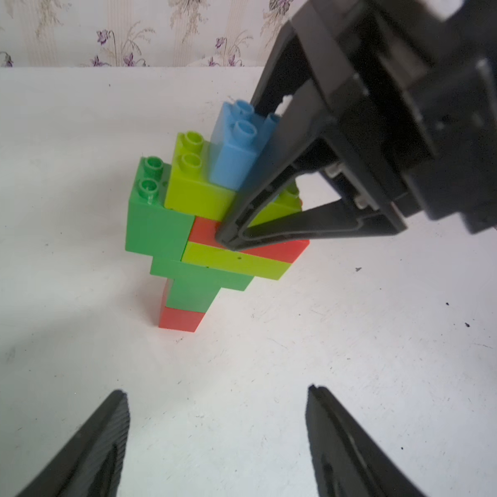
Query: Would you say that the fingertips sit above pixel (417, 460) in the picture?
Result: yes
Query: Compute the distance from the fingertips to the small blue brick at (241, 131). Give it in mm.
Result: 90
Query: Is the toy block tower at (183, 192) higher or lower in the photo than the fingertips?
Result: higher
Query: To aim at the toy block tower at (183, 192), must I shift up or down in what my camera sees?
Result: up
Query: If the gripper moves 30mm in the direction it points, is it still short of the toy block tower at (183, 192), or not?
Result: yes
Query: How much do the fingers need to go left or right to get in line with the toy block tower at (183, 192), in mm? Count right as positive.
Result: -16
